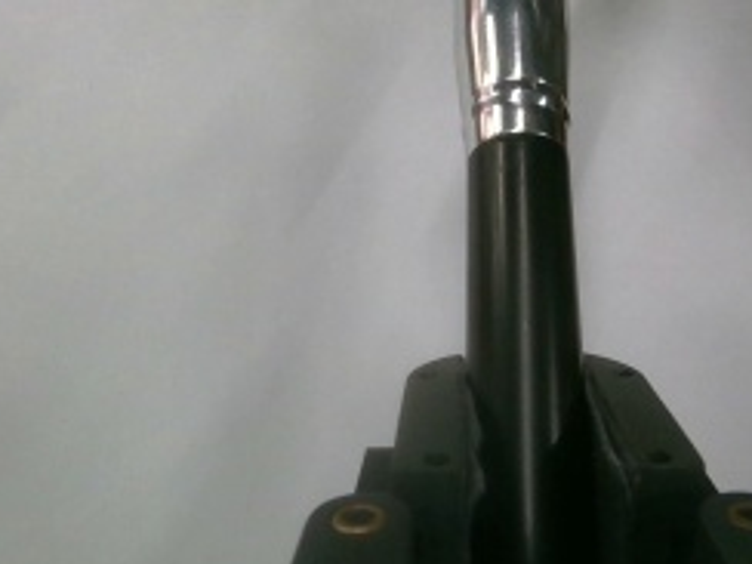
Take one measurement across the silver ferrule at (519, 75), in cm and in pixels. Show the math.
True size ≈ 1.8 cm
Endpoints: (460, 75), (565, 75)
Size in pixels = 565 − 460 = 105 px
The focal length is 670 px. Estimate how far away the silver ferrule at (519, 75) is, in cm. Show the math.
Distance = focal length × true size ÷ size in pixels = 670 × 1.8 ÷ 105 = 11.5 cm
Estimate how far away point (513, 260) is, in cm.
9.6
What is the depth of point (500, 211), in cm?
9.7
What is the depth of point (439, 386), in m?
0.099
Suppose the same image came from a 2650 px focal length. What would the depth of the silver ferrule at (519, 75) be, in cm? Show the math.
Distance = focal length × true size ÷ size in pixels = 2650 × 1.8 ÷ 105 = 45.4 cm
